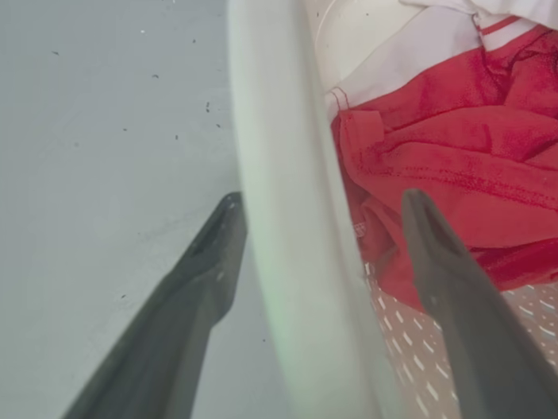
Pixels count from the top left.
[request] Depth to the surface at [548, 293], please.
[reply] Roughly 21.5cm
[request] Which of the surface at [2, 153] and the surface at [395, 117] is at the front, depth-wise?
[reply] The surface at [395, 117]
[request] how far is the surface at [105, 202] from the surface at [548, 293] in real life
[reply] Roughly 27.8cm
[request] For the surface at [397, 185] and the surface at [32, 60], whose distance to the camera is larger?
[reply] The surface at [32, 60]
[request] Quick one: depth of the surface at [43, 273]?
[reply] Roughly 27.7cm
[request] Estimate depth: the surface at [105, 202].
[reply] Roughly 26.3cm
